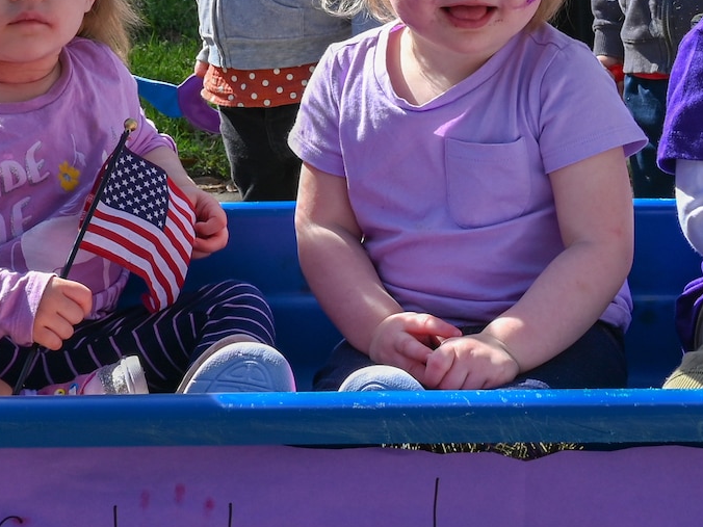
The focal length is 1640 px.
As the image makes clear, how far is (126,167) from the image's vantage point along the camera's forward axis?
7.90 ft

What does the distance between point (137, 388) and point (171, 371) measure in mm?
332

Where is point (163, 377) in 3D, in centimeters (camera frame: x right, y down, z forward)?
(-28, 17, 251)

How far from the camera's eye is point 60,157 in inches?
102

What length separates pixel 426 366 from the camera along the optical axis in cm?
221

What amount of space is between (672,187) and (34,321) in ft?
7.03

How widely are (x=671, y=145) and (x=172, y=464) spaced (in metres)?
1.03

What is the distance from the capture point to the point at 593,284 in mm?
2329

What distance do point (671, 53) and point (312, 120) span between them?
4.94ft

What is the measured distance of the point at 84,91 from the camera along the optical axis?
2.66 metres

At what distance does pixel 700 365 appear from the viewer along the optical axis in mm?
2195

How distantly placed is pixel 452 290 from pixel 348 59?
420mm

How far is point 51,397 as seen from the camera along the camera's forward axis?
1.69 metres

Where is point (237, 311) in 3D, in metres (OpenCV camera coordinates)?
(-0.17, 0.07, 2.50)

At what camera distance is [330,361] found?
2472 mm

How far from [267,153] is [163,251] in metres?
1.67

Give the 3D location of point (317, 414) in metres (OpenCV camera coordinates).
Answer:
(-0.03, 0.15, 1.67)

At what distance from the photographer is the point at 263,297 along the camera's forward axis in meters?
2.69
